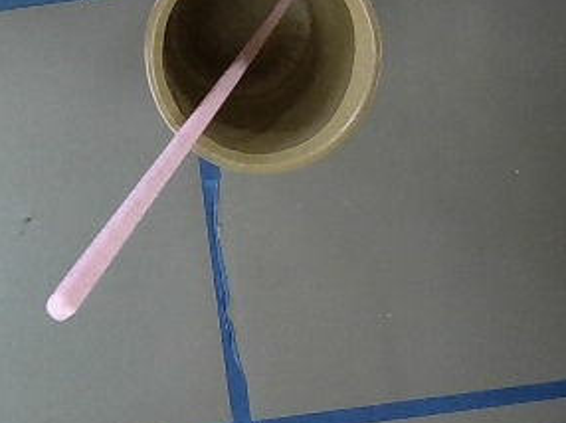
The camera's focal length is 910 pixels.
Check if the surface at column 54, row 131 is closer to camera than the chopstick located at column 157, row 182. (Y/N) N
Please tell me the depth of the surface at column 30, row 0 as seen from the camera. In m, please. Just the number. 0.416
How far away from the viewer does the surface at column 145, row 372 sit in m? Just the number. 0.479
